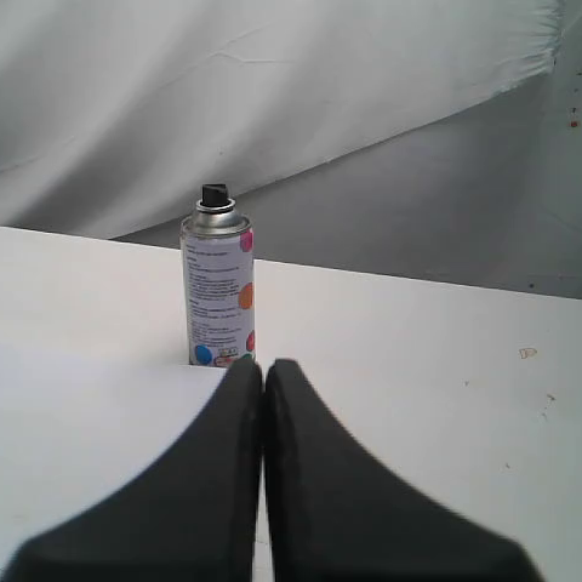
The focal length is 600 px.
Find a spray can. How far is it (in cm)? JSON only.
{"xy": [216, 235], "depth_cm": 46.4}
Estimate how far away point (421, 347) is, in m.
0.559
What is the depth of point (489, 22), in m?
0.822
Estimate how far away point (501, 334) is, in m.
0.581
